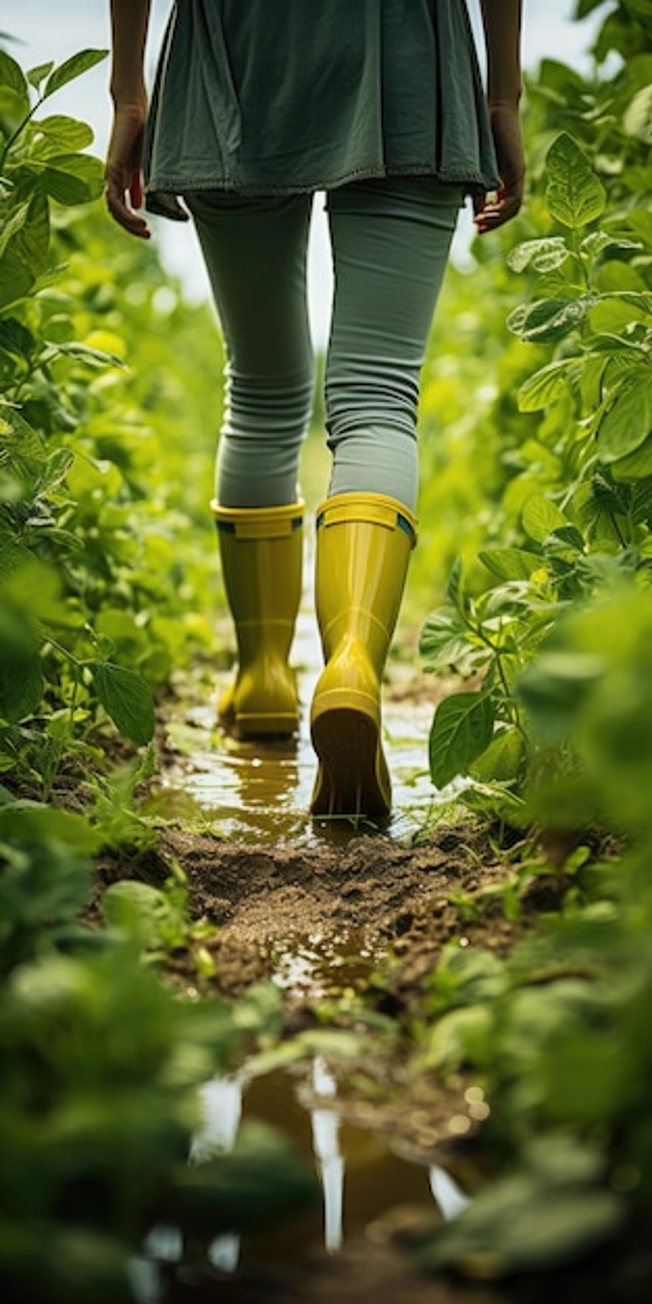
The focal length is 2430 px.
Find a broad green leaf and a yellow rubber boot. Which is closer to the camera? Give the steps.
Broad green leaf: pixel (525, 1227), depth ≈ 159.1 cm
Yellow rubber boot: pixel (357, 644), depth ≈ 253.9 cm
Compare the depths: 159.1 < 253.9
Closer: broad green leaf
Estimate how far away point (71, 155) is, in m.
2.37
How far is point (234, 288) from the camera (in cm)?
285.5
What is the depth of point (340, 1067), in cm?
191.8
